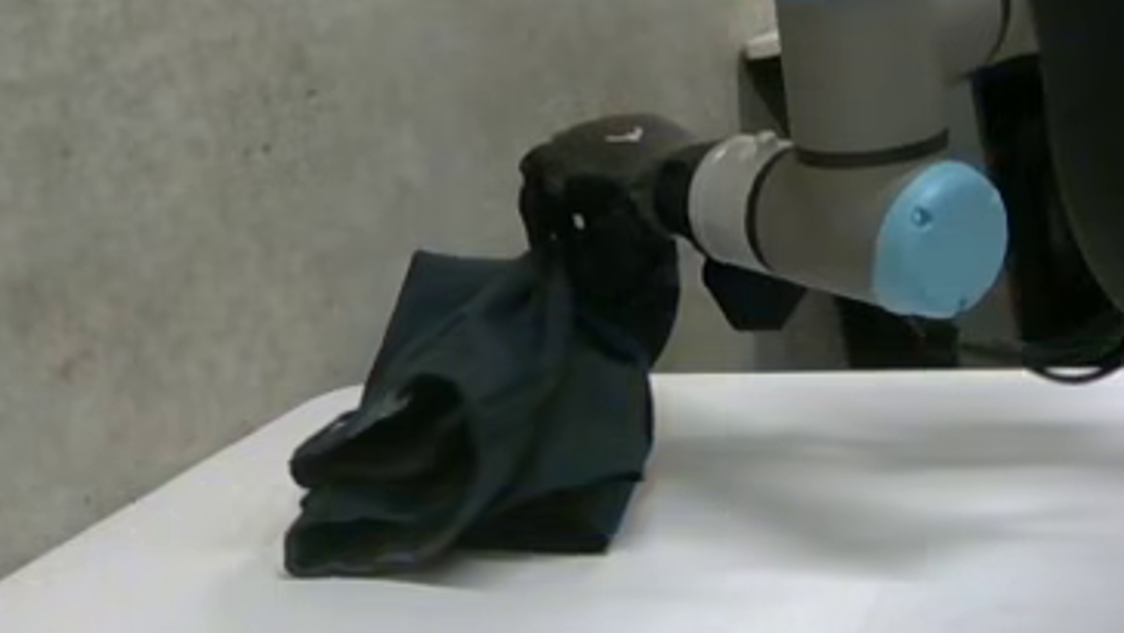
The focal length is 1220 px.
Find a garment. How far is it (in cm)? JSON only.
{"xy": [467, 433], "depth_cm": 62.2}
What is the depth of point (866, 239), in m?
0.49
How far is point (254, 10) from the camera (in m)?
1.00
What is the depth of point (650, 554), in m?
0.60
